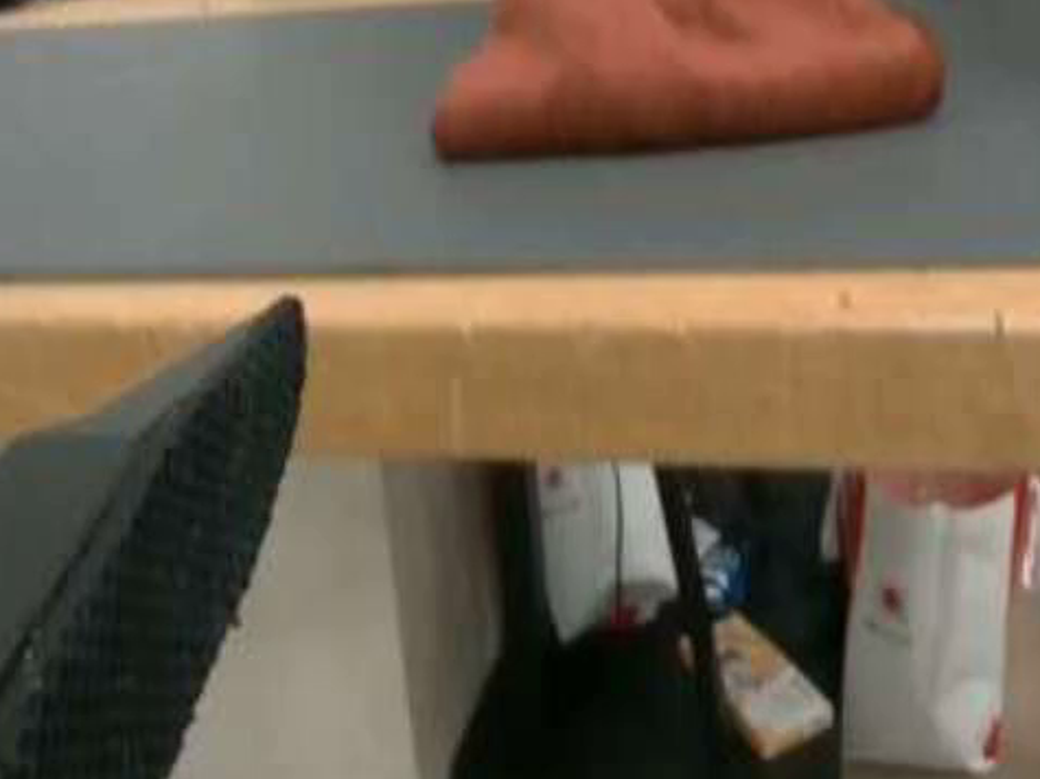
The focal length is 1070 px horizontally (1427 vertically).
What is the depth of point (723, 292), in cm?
20.7
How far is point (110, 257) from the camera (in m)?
0.241
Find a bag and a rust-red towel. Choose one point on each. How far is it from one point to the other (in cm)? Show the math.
Bag: pixel (942, 550), depth ≈ 116.1 cm
Rust-red towel: pixel (699, 36), depth ≈ 32.0 cm
Difference across the image ≈ 40.4 cm
Depth difference = 116.1 − 32.0 = 84.1 cm
Total distance = √(difference across the image² + depth difference²) = √(40.4² + 84.1²) = 93.3 cm
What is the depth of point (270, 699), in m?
1.098
